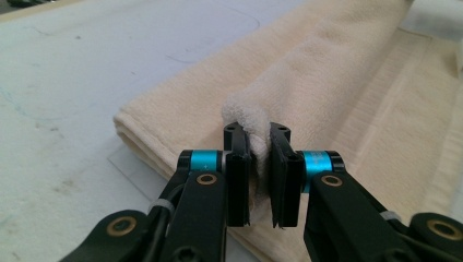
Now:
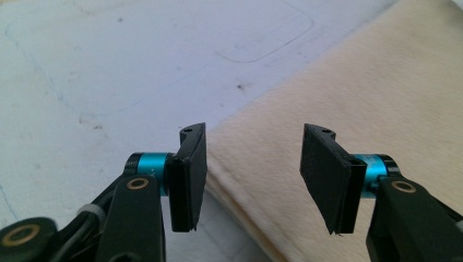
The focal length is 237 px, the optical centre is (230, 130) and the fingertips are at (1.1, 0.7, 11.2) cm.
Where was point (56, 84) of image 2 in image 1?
[13, 97]
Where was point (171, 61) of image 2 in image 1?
[126, 68]
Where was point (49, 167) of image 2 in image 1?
[4, 167]
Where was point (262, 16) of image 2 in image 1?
[213, 23]
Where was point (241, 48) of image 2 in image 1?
[192, 51]
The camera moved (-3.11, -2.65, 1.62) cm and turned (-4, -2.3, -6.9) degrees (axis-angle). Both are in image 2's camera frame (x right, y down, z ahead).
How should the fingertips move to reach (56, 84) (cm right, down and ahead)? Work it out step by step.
In image 1: (13, 97)
Lens distortion: small
Corrected for the turn = (13, 97) rotated by (4, 2.3, 6.9) degrees = (33, 56)
Parallax in y = 56 − 84 = -28 px
Pixels from centre = 56 − 130 = -74 px
Depth = (focal length × move down − pixels from centre × move ahead) / parallax = (237 × (-2.65) − (-74) × 1.62) / (-28) = (-628.05 − (-119.88)) / (-28) = -508.17 / (-28) = 18.1 cm
Right of the camera ≈ -13.5 cm
Down from the camera ≈ -3.5 cm
Offset = (right, down, depth) − fingertips = (-13.5, -3.5, 18.1) − (1.1, 0.7, 11.2) = (-14.6, -4.2, 6.9) cm
If I closed now, would that point be between the fingertips? no
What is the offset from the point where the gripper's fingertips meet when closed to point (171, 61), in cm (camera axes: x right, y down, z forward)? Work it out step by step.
In image 1: (126, 68)
Lens distortion: small
Corrected for the turn = (126, 68) rotated by (4, 2.3, 6.9) degrees = (144, 39)
Parallax in x = 144 − 171 = -27 px
Pixels from centre = 144 − 230 = -86 px
Depth = (focal length × move right − pixels from centre × move ahead) / parallax = (237 × (-3.11) − (-86) × 1.62) / (-27) = (-737.07 − (-139.32)) / (-27) = -597.75 / (-27) = 22.1 cm
Right of the camera = (x − centre x) × depth / focal length = (171 − 230) × 22.1 / 237 = -5.5 cm
Down from the camera = (y − centre y) × depth / focal length = (61 − 130) × 22.1 / 237 = -6.4 cm
Offset = (right, down, depth) − fingertips = (-5.5, -6.4, 22.1) − (1.1, 0.7, 11.2) = (-6.6, -7.1, 10.9) cm
If I closed now, would that point be between the fingertips? no
